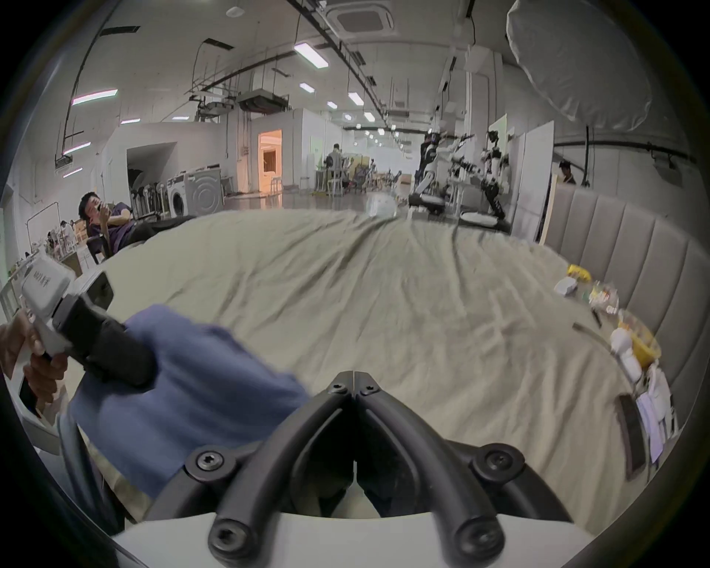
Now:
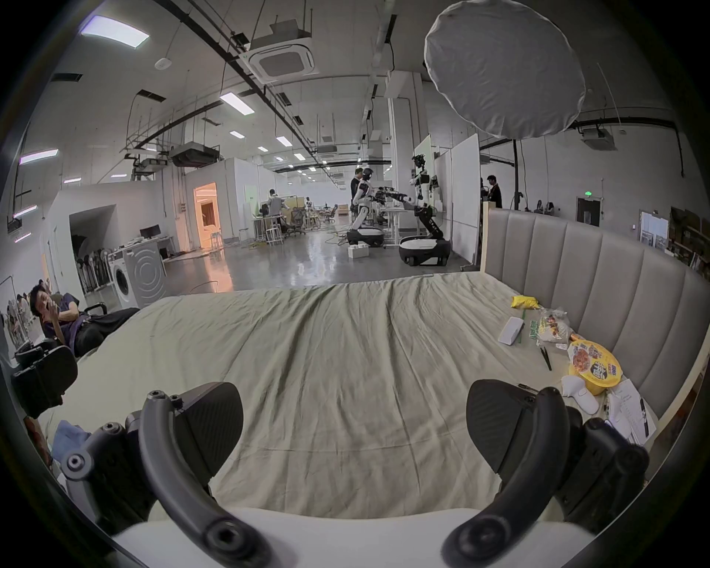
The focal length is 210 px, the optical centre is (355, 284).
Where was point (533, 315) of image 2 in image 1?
[586, 287]
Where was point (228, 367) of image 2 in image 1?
[288, 248]
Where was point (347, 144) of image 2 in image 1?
[420, 112]
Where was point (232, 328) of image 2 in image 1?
[294, 228]
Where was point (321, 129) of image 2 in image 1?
[394, 94]
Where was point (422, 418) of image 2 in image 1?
[486, 317]
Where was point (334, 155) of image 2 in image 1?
[405, 121]
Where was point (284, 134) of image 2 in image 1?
[357, 91]
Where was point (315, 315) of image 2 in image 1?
[380, 230]
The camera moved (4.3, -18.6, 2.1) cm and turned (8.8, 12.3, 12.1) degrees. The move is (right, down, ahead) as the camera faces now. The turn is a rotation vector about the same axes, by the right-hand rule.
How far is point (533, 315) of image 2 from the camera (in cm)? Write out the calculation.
In image 1: (586, 287)
Lens distortion: too large to triangulate
Depth: about 57.2 cm
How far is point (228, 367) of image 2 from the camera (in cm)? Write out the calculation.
In image 1: (288, 248)
Lens distortion: too large to triangulate
Depth: about 46.8 cm
